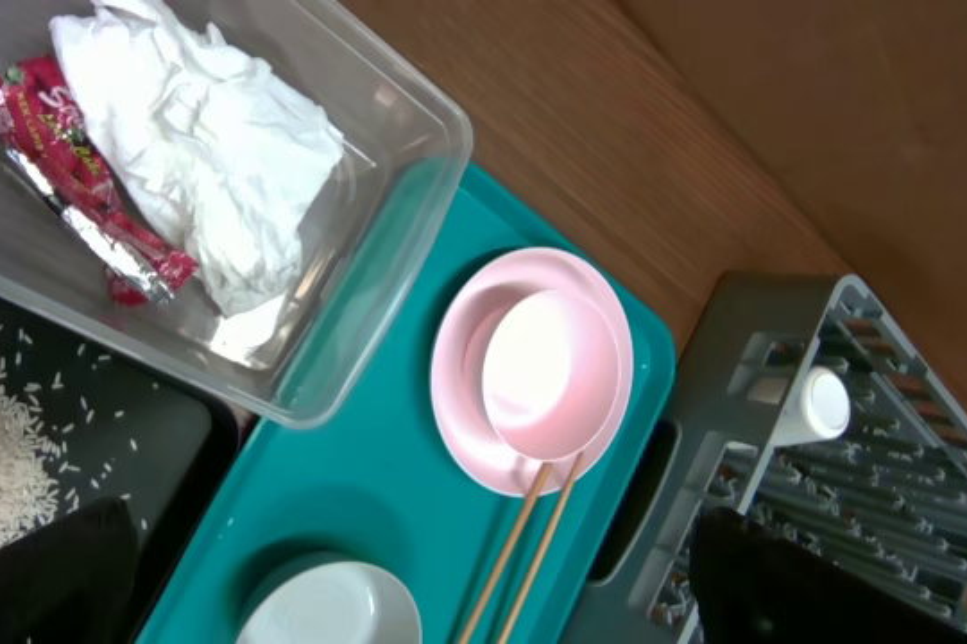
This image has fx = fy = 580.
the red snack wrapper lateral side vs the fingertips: Left.
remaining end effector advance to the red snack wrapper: 0.22 m.
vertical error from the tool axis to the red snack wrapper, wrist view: 0.05 m up.
